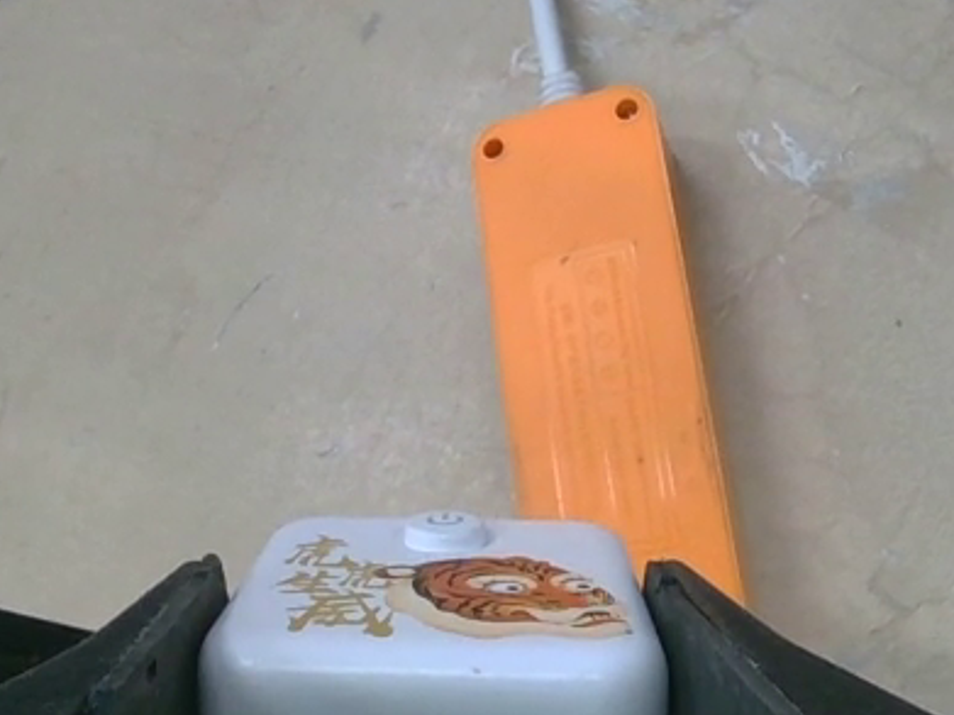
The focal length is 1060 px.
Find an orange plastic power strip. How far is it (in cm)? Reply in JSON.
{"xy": [608, 403], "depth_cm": 25.3}
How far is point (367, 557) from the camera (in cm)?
14.8
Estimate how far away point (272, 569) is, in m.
0.145
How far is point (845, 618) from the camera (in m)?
0.253
